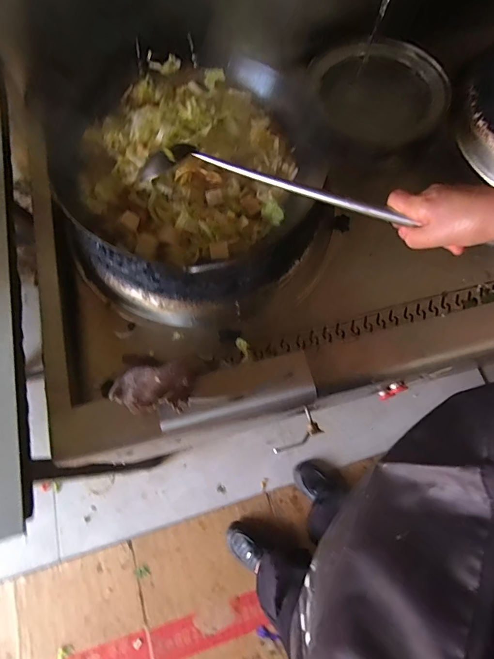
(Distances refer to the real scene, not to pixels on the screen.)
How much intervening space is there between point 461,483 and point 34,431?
0.591 meters

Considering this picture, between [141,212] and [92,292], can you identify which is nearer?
[141,212]

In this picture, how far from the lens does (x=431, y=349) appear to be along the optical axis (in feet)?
2.085

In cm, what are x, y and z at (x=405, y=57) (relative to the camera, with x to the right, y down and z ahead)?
(35.4, -60.5, 84.2)

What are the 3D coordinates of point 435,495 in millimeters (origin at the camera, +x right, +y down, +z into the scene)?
(110, 97, 220)

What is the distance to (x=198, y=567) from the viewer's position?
117.0cm

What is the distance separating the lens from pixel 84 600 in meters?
1.125

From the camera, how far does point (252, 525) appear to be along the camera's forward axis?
3.848 ft

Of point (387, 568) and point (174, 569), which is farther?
point (174, 569)

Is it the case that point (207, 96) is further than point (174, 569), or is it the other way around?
point (174, 569)

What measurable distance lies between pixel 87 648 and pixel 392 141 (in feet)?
5.053

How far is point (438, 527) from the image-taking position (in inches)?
8.24

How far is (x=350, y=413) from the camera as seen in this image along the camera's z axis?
1.341 m

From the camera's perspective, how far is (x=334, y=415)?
133.7 centimetres

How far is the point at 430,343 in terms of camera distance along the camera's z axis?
637 millimetres

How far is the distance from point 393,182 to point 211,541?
1.132 m

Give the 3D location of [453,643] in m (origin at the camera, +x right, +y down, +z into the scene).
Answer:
(0.092, 0.141, 0.169)

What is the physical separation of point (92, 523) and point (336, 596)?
3.971 ft

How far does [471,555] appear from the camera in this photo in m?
0.189

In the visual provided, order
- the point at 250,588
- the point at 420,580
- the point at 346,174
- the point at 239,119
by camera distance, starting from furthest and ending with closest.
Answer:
the point at 250,588, the point at 346,174, the point at 239,119, the point at 420,580

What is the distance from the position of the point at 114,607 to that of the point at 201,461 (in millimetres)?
475

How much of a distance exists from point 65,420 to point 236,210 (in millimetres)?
441

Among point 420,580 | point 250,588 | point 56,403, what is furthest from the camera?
point 250,588
